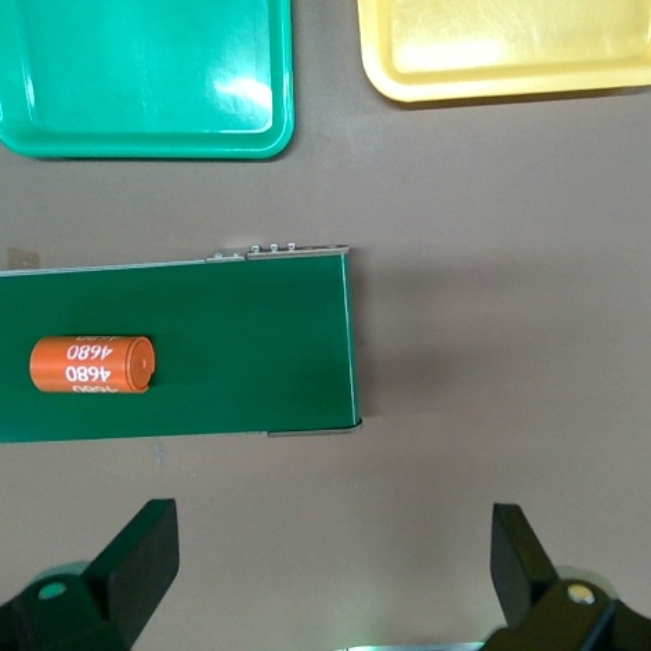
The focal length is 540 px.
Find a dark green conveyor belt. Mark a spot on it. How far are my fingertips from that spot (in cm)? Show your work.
Where the fingertips would meet: pixel (340, 516), depth ≈ 16.4 cm
Dark green conveyor belt: pixel (205, 332), depth ≈ 44.2 cm
Ahead = object depth - fingertip depth = 44.2 - 16.4 = 27.8 cm
Right of the fingertips ≈ -13.0 cm
Down from the fingertips ≈ -5.1 cm
Straight-line distance = √(ahead² + right² + down²) = √(27.8² + (-13.0)² + (-5.1)²) = 31.1 cm
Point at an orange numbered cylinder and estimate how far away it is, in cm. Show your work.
Position in the image: (90, 364)
Edges: (92, 337), (92, 393)
Size in pixels = 393 - 337 = 56 px
Physical size ≈ 4.4 cm
Depth = focal length · physical size / size in pixels = 540 · 4.4 / 56 = 42.4 cm
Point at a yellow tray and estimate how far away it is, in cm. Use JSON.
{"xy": [524, 44], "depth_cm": 44.3}
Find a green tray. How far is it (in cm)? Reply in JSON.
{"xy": [137, 71], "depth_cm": 45.1}
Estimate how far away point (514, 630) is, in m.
0.09
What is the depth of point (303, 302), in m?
0.44
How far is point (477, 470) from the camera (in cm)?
54.6
